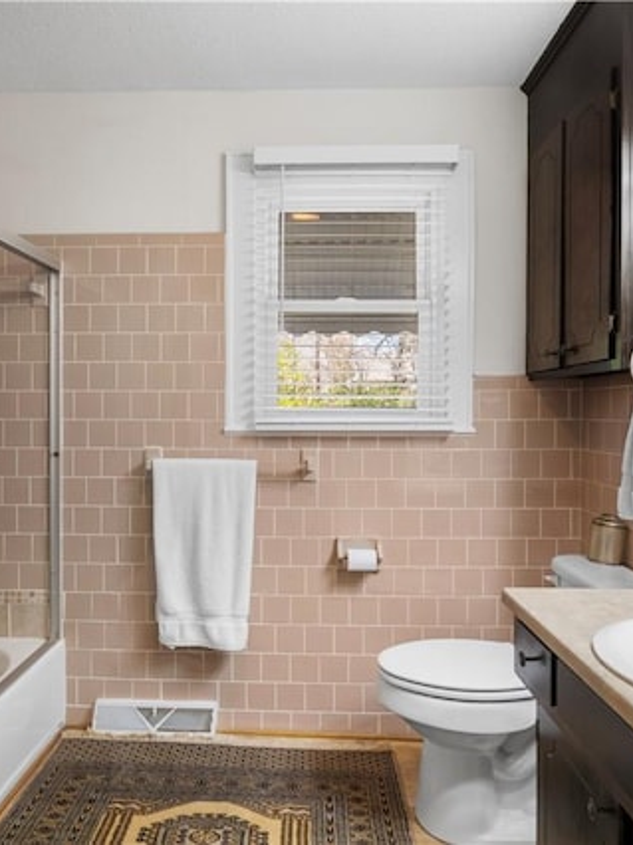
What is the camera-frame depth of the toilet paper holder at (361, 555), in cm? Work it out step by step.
Edges: (335, 554), (381, 554)
Actual size across the line of sight ≈ 16.6 cm
Size in pixels = 381 − 335 = 46 px
Focal length ≈ 610 px
Depth = focal length × actual size / size in pixels = 610 × 16.6 / 46 = 220.1 cm
